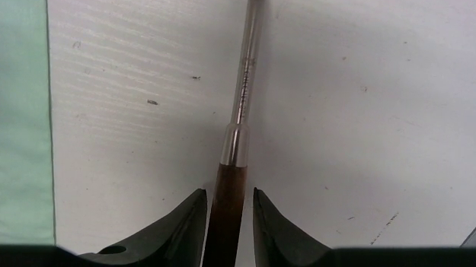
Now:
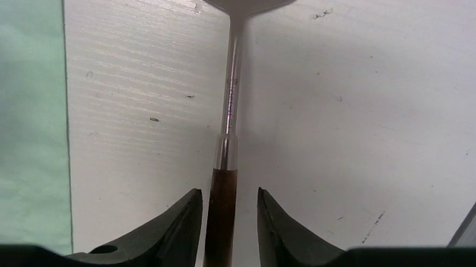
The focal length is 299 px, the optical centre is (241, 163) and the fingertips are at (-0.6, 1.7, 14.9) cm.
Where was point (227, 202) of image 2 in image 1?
[234, 203]
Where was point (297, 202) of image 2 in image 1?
[307, 201]
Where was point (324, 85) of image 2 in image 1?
[350, 72]
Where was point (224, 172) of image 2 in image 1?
[232, 168]
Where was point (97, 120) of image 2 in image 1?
[86, 100]
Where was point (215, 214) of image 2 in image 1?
[219, 215]
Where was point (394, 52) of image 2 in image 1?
[432, 37]
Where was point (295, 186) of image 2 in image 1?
[307, 184]
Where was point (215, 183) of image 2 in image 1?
[222, 181]
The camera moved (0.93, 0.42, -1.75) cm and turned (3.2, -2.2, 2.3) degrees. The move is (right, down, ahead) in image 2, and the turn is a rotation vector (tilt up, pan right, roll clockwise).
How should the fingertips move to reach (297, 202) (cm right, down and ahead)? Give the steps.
Match in image 1: (307, 201)
Lens distortion: small
Without the rotation = (307, 201) rotated by (-3.2, 2.2, -2.3) degrees = (322, 216)
Shift in x = 322 - 297 = 25 px
Pixels from centre = 322 - 241 = 81 px
Depth = (focal length * move right - pixels from centre * move ahead) / shift = (299 * 0.93 - 81 * (-1.75)) / 25 = (278.07 - (-141.75)) / 25 = 419.82 / 25 = 16.8 cm
Right of the camera = (x - centre x) * depth / focal length = (297 - 241) * 16.8 / 299 = 3.1 cm
Down from the camera = (y - centre y) * depth / focal length = (202 - 163) * 16.8 / 299 = 2.2 cm
From the fingertips = (right, down, depth) - fingertips = (3.1, 2.2, 16.8) - (-0.6, 1.7, 14.9) = (3.7, 0.5, 1.9) cm
Between the fingers? maybe
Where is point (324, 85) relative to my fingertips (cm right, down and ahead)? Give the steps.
Match in image 1: (350, 72)
Lens distortion: small
Without the rotation = (350, 72) rotated by (-3.2, 2.2, -2.3) degrees = (358, 84)
Shift in x = 358 - 324 = 34 px
Pixels from centre = 358 - 241 = 117 px
Depth = (focal length * move right - pixels from centre * move ahead) / shift = (299 * 0.93 - 117 * (-1.75)) / 34 = (278.07 - (-204.75)) / 34 = 482.82 / 34 = 14.2 cm
Right of the camera = (x - centre x) * depth / focal length = (324 - 241) * 14.2 / 299 = 3.9 cm
Down from the camera = (y - centre y) * depth / focal length = (85 - 163) * 14.2 / 299 = -3.7 cm
From the fingertips = (right, down, depth) - fingertips = (3.9, -3.7, 14.2) - (-0.6, 1.7, 14.9) = (4.5, -5.4, -0.7) cm
Between the fingers? no
